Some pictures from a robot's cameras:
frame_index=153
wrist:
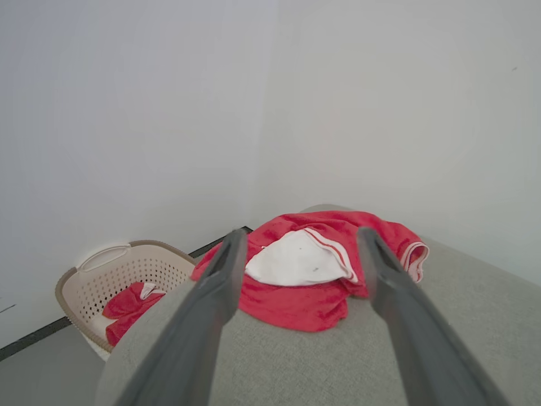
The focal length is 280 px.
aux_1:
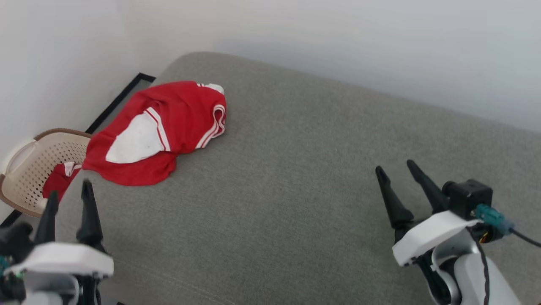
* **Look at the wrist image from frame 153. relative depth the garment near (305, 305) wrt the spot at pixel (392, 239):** -2.5 inches
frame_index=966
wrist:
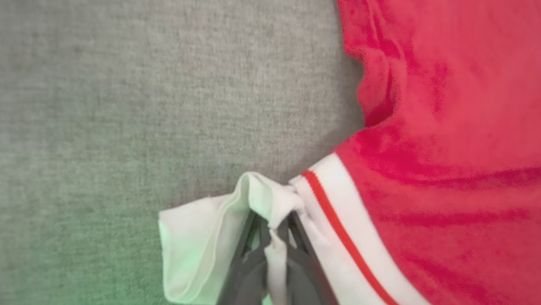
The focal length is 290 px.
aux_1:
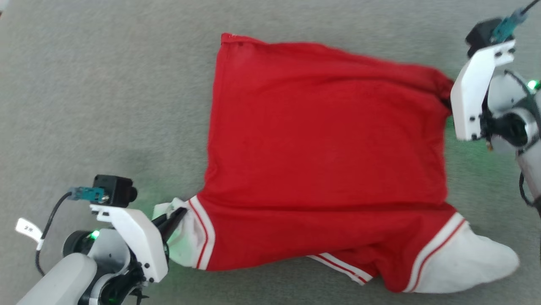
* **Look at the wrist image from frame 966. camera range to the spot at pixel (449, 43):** 5.8 inches
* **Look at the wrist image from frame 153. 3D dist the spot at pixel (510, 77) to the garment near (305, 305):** 22.7 inches
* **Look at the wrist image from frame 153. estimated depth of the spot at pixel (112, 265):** 27.4 inches
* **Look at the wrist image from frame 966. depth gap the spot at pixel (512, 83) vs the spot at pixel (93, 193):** 2.8 inches
